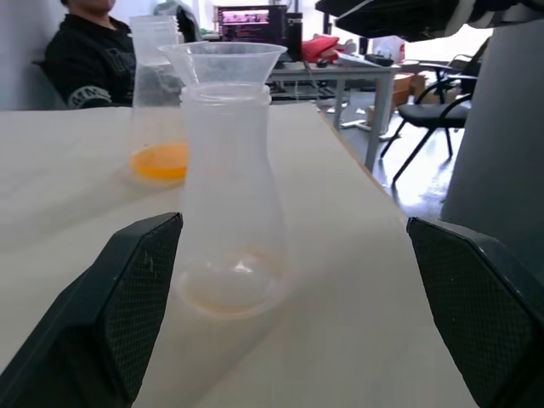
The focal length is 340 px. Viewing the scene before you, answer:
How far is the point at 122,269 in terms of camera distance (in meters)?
0.065

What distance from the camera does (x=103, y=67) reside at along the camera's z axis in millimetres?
970

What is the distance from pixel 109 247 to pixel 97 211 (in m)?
0.285

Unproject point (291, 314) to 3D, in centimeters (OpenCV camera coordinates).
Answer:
(1.2, 6.8, 20.6)

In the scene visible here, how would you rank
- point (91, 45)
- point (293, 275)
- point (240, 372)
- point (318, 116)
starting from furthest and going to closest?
point (91, 45), point (318, 116), point (293, 275), point (240, 372)

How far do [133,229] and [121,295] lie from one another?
0.021 meters

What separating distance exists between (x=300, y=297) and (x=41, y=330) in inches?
7.02

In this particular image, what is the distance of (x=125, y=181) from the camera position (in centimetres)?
37.1

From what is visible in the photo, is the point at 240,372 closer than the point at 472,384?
No

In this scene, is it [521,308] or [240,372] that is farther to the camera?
[240,372]

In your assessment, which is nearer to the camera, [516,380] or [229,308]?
[516,380]

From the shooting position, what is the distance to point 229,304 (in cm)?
21.0

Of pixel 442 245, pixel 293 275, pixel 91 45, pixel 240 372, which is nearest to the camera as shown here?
pixel 442 245

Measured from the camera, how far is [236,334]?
0.192 m

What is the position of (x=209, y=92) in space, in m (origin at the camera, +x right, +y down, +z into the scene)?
(-0.028, -0.051, 0.151)

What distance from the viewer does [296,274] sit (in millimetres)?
238

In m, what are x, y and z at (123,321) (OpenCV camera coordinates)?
(-0.028, 0.022, 0.063)

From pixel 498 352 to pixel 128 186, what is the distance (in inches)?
14.27

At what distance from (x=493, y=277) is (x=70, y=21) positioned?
1.213 meters

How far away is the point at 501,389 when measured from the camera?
2.48 inches

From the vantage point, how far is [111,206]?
1.080ft

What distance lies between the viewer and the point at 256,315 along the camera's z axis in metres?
0.205
